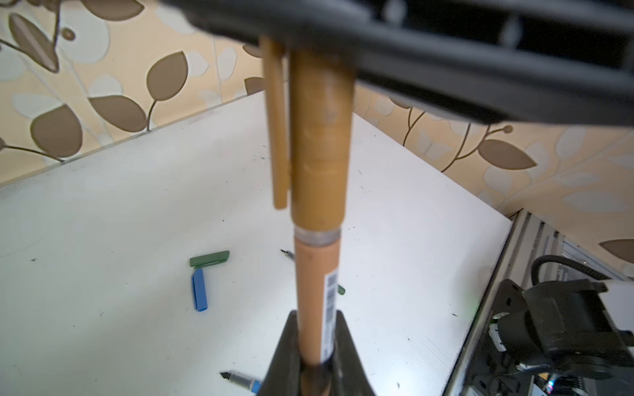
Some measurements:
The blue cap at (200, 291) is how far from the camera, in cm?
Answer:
32.4 cm
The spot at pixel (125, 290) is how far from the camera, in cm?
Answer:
32.0 cm
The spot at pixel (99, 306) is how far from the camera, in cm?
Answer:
30.5 cm
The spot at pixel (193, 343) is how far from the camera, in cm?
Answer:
29.6 cm
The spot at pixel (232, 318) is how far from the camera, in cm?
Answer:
31.8 cm
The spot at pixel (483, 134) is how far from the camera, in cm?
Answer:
51.8 cm
